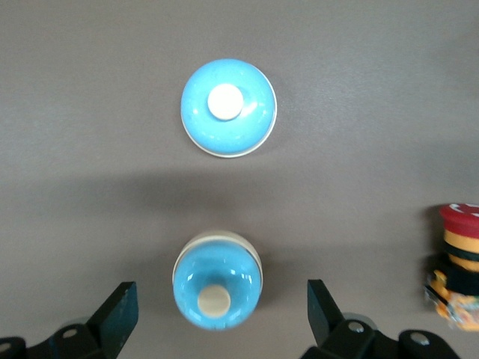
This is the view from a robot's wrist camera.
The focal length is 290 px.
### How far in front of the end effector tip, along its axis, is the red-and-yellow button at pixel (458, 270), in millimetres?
Around 16 millimetres forward.

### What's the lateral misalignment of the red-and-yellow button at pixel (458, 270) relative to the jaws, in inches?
5.8 inches to the right, approximately.

